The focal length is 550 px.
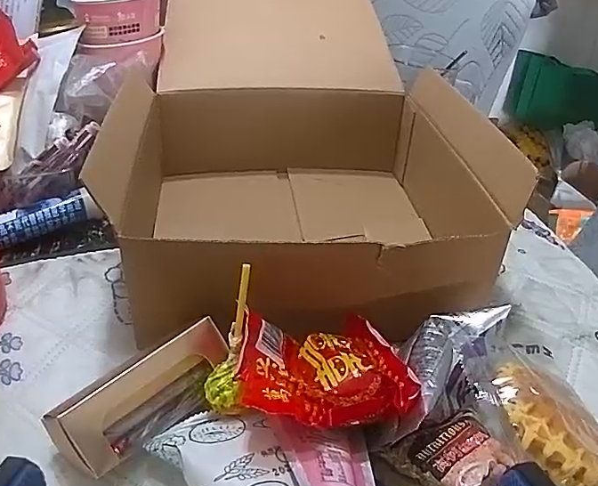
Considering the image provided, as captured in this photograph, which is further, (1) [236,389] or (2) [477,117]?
(2) [477,117]

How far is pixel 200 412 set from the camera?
0.271 metres

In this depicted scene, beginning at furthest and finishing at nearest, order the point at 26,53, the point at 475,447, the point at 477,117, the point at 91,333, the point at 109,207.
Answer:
the point at 26,53 → the point at 477,117 → the point at 91,333 → the point at 109,207 → the point at 475,447

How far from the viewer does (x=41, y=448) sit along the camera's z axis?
26.7 cm

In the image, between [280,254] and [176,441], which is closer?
[176,441]

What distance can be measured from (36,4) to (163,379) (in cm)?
46.9

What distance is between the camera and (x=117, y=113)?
36.1 cm

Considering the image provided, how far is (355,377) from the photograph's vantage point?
25.5cm

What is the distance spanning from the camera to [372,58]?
521mm

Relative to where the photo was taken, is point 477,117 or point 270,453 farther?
point 477,117

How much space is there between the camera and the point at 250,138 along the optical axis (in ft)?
1.661

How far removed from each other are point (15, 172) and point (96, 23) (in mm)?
150

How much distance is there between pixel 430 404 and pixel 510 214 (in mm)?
139

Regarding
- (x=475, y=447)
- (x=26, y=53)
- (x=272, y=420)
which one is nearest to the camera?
(x=475, y=447)

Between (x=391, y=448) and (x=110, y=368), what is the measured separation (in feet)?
0.581

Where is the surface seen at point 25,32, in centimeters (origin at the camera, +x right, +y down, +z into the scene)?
(-29.1, -23.7, 51.1)

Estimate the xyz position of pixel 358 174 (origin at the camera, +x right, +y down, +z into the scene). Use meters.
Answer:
(0.058, -0.068, 0.535)

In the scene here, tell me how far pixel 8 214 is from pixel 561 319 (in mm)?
447

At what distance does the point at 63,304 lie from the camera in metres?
0.360

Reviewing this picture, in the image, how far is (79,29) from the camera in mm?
443

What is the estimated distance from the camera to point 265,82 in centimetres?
48.6

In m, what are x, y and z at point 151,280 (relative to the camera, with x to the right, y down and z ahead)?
(-0.083, 0.021, 0.300)

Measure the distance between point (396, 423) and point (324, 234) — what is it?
0.212m
